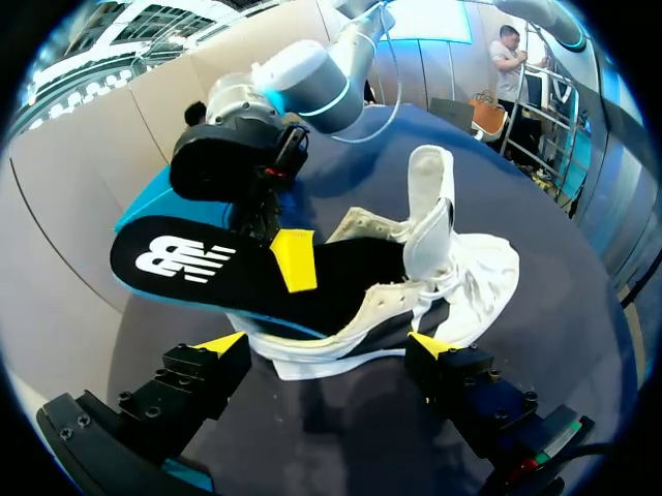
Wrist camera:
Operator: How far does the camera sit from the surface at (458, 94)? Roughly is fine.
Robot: 130 cm
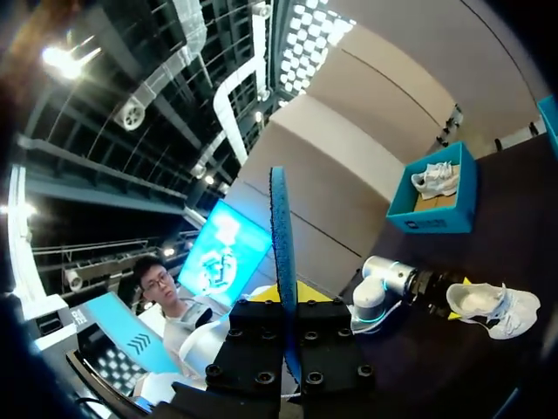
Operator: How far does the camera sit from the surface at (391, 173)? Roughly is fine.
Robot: 189 cm
